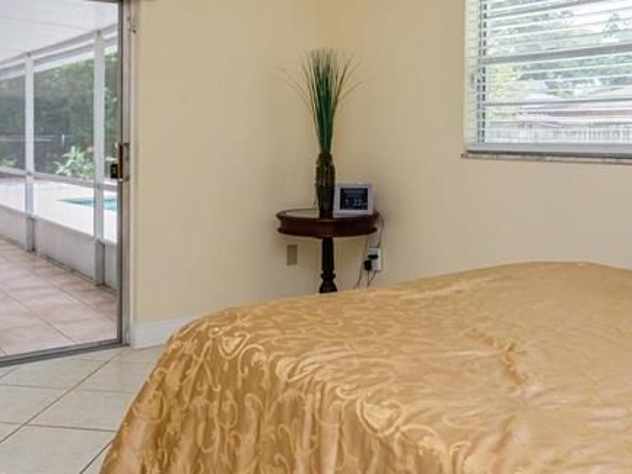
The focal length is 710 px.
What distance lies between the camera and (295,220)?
3.90 m

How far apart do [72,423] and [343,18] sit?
279 centimetres

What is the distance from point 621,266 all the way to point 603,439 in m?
2.17

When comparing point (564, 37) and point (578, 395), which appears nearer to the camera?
point (578, 395)

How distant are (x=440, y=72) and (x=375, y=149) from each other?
0.64 m

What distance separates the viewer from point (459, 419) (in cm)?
117

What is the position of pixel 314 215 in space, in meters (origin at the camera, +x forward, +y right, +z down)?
(4.04, -0.02, -0.14)

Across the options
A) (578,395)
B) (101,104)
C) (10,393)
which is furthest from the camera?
(101,104)

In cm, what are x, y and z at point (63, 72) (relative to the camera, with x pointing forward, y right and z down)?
(359, -133, -87)

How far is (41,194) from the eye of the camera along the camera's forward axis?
3666 mm

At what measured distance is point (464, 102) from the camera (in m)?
3.61

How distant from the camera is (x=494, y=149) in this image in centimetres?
355

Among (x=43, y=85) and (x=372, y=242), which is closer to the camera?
(x=43, y=85)

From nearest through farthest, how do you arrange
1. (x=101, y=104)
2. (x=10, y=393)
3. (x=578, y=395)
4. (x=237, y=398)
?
1. (x=578, y=395)
2. (x=237, y=398)
3. (x=10, y=393)
4. (x=101, y=104)

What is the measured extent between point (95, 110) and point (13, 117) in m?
0.45

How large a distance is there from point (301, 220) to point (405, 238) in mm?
605

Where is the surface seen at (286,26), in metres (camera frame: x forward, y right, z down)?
(4.25, -0.18, -1.30)

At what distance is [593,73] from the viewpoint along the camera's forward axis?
3.14m

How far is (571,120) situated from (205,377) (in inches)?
90.1

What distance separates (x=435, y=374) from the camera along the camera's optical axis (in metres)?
1.37

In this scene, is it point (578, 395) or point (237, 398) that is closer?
point (578, 395)

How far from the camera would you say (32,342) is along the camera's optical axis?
147 inches

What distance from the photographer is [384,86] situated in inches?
160
